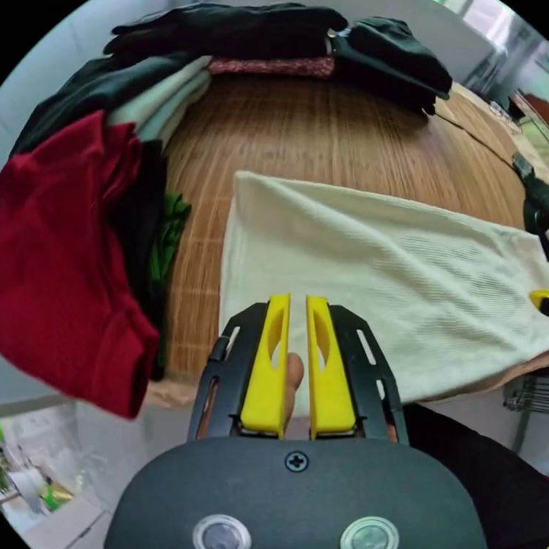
**How far away does pixel (373, 235) sit from the point where this was shot, in centimetres? Say it as you would aloud.**
Twenty-four centimetres

**How far away does pixel (133, 315) sit from the point where this was shot, in centimetres? Say it as you would aloud.**
Sixteen centimetres

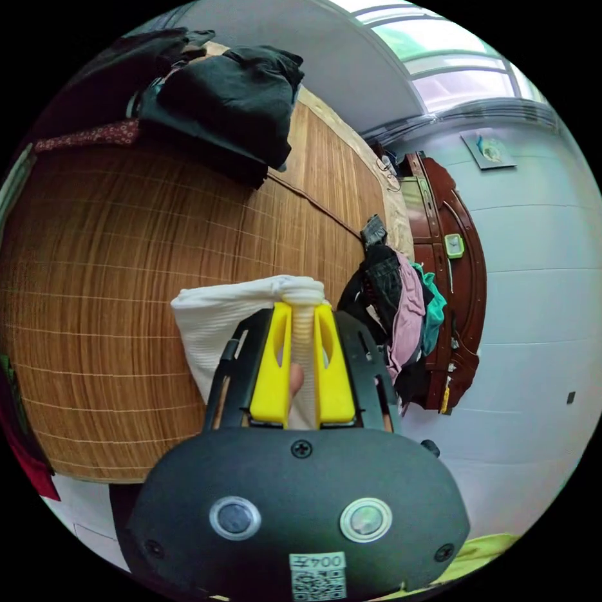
**How far away does pixel (431, 393) sit from the point where this was shot, in centimetres? Say it as you would aloud.**
One hundred nine centimetres

**How far away does pixel (174, 188) sit from the point where this was shot, in centimetres? Say it as you would aloud.**
Twenty-eight centimetres

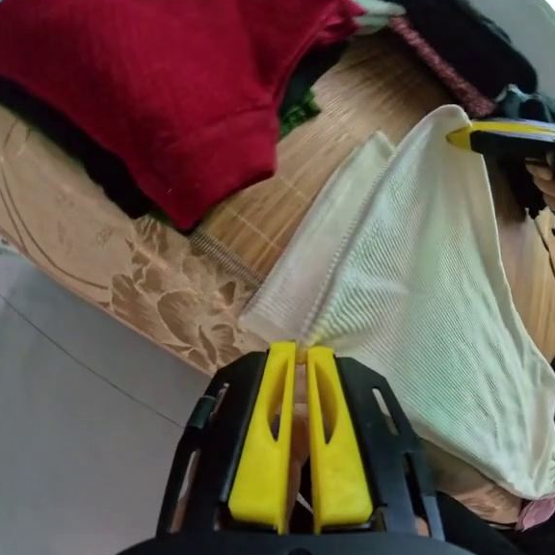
**How far away does pixel (151, 469) sit from the point where this was shot, in centimetres? Say it as you would aloud.**
Sixty-four centimetres

**How far away does pixel (277, 318) sit from the point where this was shot, in centimetres? Say it as you would aloud.**
Twenty-four centimetres

